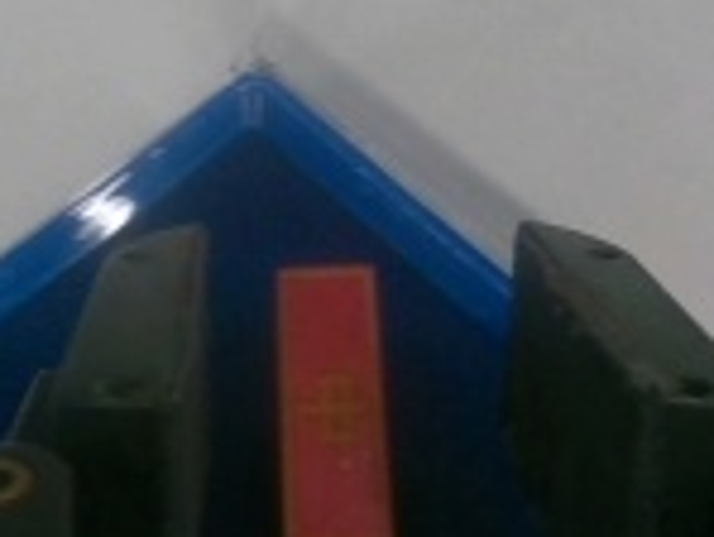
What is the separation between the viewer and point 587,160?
0.19 meters

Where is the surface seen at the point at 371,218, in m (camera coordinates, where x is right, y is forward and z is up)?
(0.002, 0.164, 0.008)

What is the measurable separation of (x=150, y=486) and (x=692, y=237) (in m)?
0.13

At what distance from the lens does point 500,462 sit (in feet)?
0.48

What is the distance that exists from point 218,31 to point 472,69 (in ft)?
0.16

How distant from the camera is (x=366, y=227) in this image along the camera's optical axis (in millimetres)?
164

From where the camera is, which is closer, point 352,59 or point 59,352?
point 59,352

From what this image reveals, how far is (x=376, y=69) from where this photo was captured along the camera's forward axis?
0.654 ft

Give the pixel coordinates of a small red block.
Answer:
(342,453)

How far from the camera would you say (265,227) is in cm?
16.4

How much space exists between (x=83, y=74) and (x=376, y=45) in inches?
2.24

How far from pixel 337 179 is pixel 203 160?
2.2cm

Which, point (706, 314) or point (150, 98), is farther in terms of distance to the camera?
point (150, 98)

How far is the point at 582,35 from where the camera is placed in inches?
7.99

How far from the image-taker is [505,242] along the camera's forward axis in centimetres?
18.1

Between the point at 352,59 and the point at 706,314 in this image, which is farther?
the point at 352,59

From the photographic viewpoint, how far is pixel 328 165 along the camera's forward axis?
0.17 metres

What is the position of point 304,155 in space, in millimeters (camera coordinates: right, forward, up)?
(-9, 169, 18)
